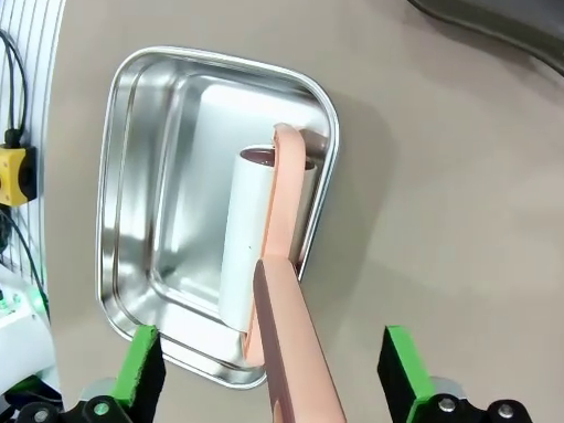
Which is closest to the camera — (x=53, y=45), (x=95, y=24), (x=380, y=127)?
(x=380, y=127)

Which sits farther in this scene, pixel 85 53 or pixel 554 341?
pixel 85 53

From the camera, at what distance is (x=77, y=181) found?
0.296 meters

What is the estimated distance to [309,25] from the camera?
0.708 feet

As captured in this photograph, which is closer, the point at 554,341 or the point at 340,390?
the point at 554,341

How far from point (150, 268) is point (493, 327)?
9.53 inches

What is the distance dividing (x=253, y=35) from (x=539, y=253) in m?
0.215

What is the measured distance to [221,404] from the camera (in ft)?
1.014

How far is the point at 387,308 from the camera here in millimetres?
243

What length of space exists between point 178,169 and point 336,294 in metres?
0.133

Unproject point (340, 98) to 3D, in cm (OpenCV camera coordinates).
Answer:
(3.3, -6.4, 22.1)

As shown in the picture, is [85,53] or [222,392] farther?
[222,392]

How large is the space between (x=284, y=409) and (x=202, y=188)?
7.05 inches

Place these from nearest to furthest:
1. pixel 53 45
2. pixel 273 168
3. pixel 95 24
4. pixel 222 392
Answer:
pixel 273 168 → pixel 95 24 → pixel 222 392 → pixel 53 45

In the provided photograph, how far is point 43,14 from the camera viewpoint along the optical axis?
43.7 cm

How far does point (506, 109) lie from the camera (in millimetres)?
193

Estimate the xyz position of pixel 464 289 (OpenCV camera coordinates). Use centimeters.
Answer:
(11.1, 4.7, 22.5)

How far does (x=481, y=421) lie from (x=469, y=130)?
0.160m

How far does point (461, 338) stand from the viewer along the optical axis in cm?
23.2

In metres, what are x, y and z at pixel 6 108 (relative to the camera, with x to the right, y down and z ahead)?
(-0.421, -0.164, 0.499)

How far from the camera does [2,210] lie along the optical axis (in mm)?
531

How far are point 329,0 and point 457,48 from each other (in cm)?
7.7

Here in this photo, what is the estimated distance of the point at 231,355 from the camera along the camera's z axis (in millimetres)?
246
